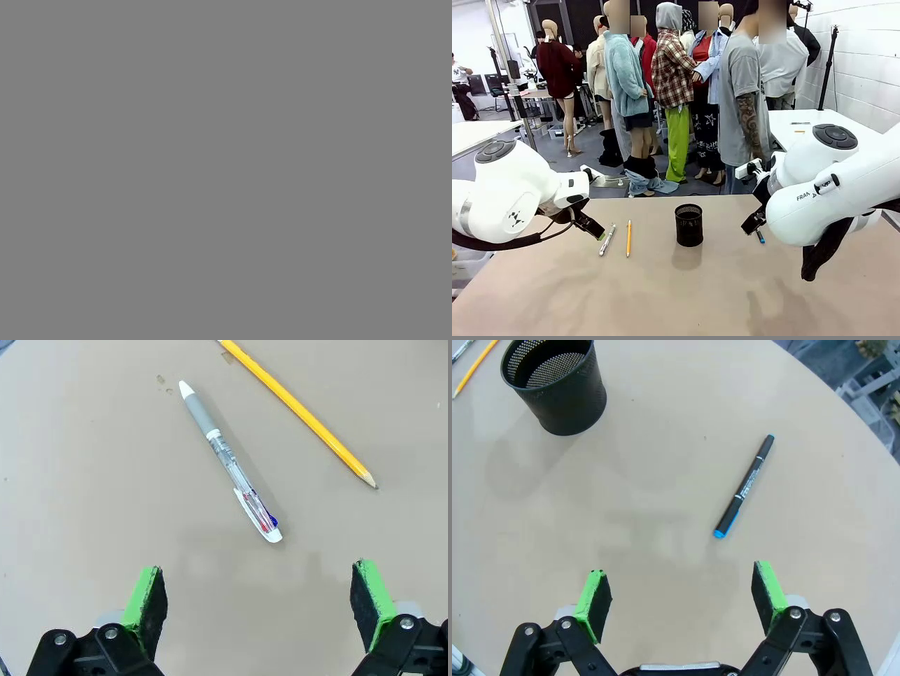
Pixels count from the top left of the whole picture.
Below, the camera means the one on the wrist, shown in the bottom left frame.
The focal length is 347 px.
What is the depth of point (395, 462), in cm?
23.5
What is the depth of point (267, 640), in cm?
23.4
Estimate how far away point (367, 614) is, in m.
0.11
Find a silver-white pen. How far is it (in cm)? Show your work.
Position in the image: (229, 462)
Edge pixels: (179, 386), (277, 541)
Apparent size = √((277 − 179)² + (541 − 386)²) = 183 px
Actual size ≈ 13.9 cm
Distance from the camera = focal length × actual size / apparent size = 347 × 13.9 / 183 = 26.4 cm
